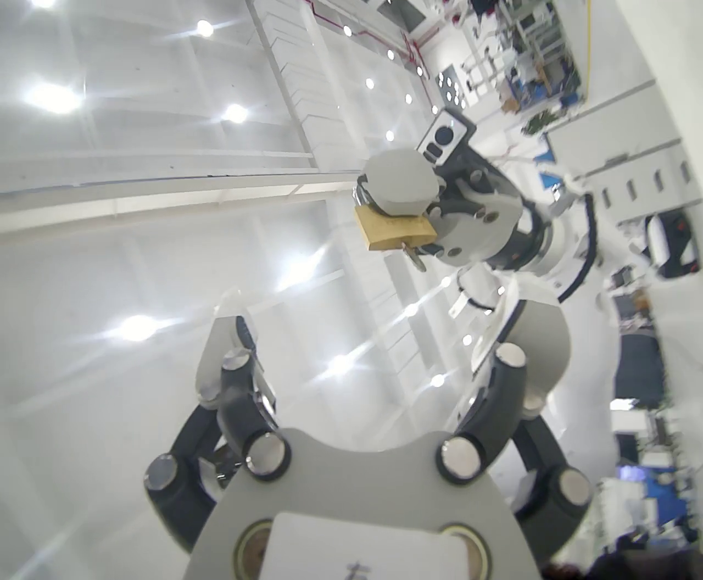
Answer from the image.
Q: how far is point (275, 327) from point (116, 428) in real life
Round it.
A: About 1.7 metres.
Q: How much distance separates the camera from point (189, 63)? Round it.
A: About 3.0 metres.
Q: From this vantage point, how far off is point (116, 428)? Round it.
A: About 2.2 metres.
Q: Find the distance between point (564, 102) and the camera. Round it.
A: About 3.9 metres.
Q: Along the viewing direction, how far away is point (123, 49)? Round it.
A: About 2.5 metres.
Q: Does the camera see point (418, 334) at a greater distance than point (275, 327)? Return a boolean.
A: True
